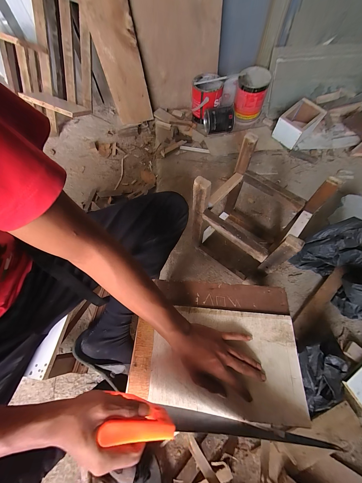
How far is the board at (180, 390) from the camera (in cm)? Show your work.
Opposite edges: (131, 359), (301, 376)
Actual size ≈ 34.6 cm
Size in pixels = √((301 − 131)² + (376 − 359)²) = 171 px
Focal length ≈ 190 px
Distance = focal length × actual size ÷ size in pixels = 190 × 34.6 ÷ 171 = 38.4 cm
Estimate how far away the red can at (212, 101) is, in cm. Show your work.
Opposite edges: (208, 73), (201, 123)
Actual size ≈ 26.0 cm
Size in pixels = √((208 − 201)² + (123 − 73)²) = 50 px
Distance = focal length × actual size ÷ size in pixels = 190 × 26.0 ÷ 50 = 98.8 cm
